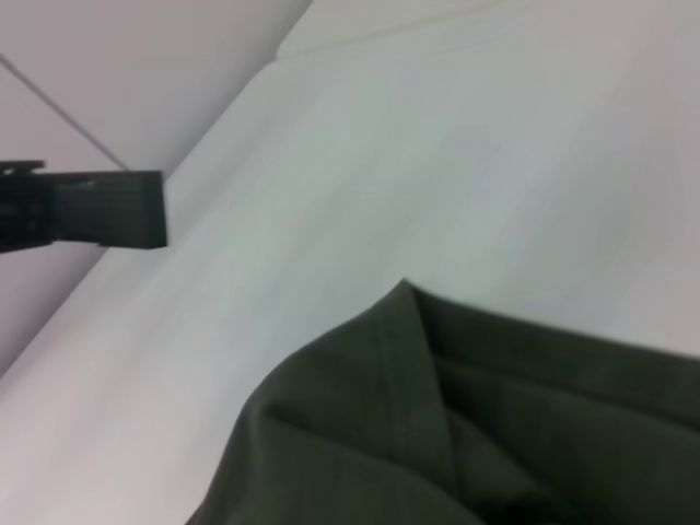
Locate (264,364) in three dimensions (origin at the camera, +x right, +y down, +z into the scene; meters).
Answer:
(-0.053, 0.057, 0.384)

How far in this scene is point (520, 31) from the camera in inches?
17.21

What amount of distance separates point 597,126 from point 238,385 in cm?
23.9

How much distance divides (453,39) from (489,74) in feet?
0.27

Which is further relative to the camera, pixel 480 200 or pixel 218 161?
pixel 218 161

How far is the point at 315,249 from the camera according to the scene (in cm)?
43.0

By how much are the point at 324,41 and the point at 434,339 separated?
0.48m

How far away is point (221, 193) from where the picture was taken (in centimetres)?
60.8

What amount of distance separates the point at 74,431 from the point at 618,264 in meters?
0.40

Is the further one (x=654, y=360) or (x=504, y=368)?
(x=504, y=368)

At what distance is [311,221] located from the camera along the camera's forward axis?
0.46 metres

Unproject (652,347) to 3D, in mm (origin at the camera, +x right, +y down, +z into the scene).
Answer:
(103, 28, 233)

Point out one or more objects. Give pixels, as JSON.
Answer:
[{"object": "shirt", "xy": [436, 427]}]

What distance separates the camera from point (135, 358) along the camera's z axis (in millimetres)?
503

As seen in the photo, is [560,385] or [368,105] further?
[368,105]

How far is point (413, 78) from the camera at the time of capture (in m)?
0.50

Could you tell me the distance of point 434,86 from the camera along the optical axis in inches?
18.38

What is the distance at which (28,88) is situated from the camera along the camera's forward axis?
26.06 inches
